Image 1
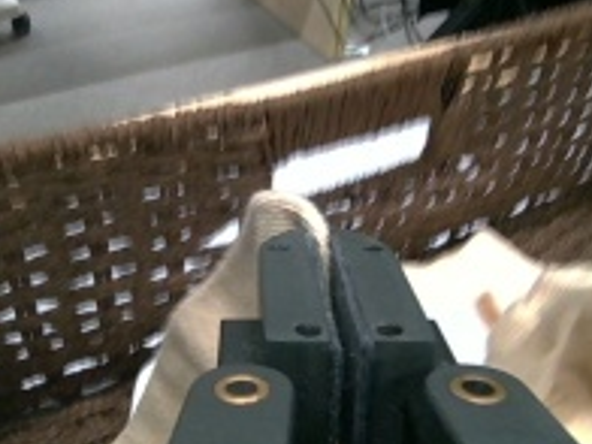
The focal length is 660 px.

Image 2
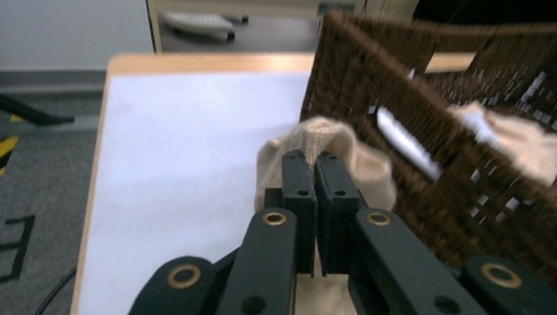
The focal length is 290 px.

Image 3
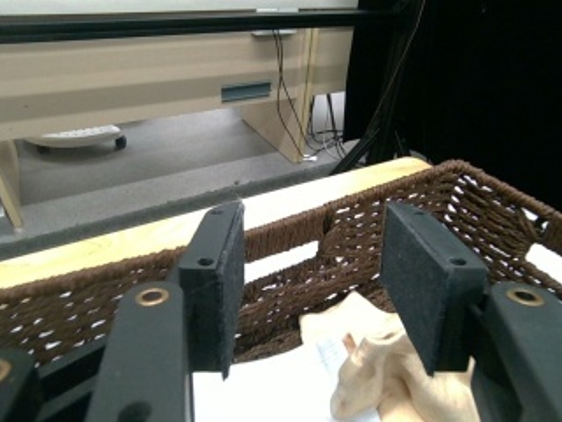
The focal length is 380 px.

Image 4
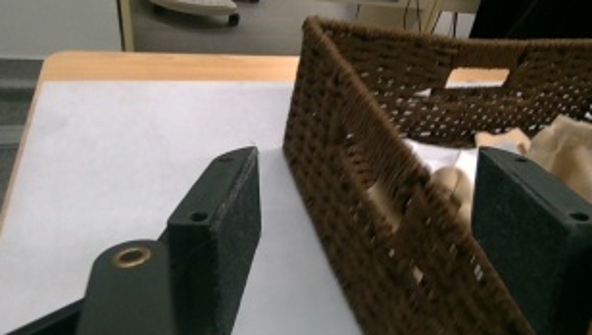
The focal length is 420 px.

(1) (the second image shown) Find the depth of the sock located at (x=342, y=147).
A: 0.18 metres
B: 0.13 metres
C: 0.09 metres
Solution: B
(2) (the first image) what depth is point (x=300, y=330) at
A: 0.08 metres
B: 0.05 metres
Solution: A
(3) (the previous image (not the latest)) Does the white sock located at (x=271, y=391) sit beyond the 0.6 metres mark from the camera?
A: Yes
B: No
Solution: B
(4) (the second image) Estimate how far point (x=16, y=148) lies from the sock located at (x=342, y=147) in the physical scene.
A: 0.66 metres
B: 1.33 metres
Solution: B
